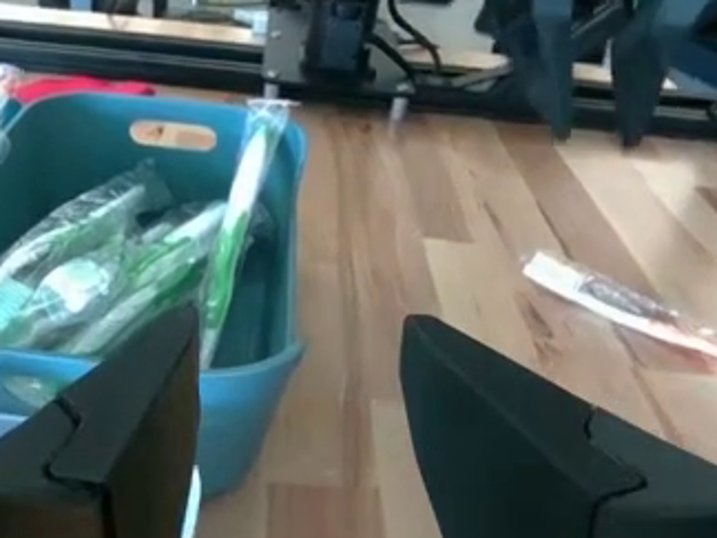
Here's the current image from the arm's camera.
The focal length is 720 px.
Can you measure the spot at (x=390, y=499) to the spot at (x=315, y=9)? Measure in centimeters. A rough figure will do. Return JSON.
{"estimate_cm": 42}
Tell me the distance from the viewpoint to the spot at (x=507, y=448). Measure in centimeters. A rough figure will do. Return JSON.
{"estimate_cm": 8}
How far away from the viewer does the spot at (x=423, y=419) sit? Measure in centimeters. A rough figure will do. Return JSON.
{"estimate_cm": 10}
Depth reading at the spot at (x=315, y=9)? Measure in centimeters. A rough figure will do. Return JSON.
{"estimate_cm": 58}
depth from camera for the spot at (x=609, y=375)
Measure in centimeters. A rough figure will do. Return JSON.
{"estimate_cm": 38}
